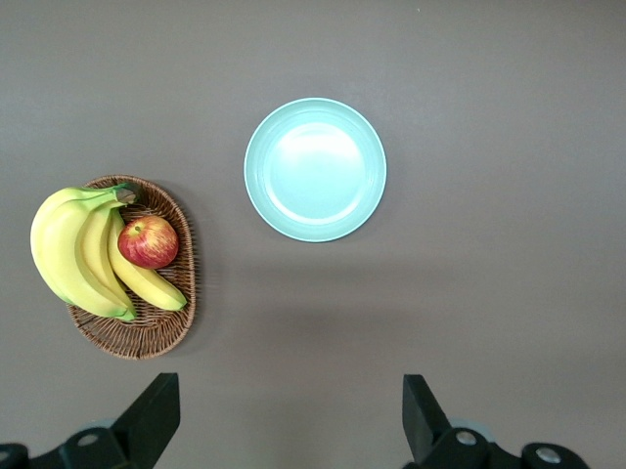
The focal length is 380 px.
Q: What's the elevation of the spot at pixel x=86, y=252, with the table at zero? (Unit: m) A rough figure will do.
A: roughly 0.09 m
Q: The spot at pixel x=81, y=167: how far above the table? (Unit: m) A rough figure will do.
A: roughly 0.00 m
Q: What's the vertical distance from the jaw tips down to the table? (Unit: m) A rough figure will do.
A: roughly 0.40 m
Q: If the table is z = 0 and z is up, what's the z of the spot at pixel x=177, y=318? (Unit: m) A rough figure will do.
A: roughly 0.02 m
